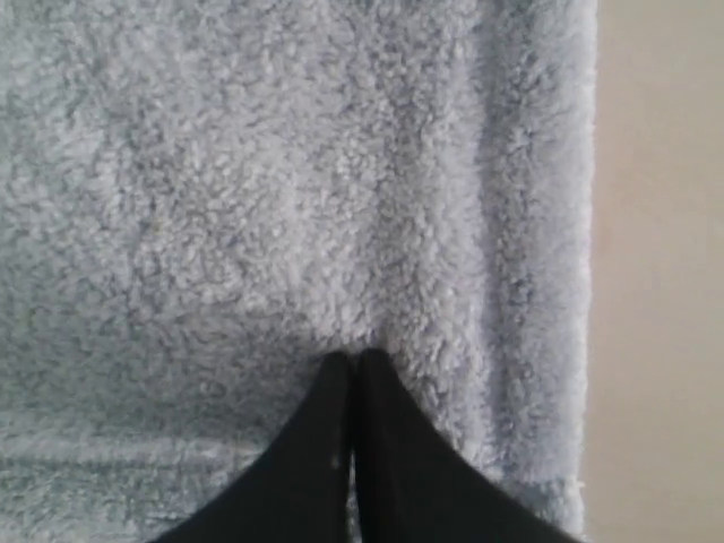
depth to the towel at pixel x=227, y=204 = 11.0cm
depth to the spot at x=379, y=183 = 11.3cm
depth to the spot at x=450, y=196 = 11.2cm
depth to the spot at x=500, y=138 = 10.9cm
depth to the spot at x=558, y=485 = 12.3cm
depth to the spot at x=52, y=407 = 12.1cm
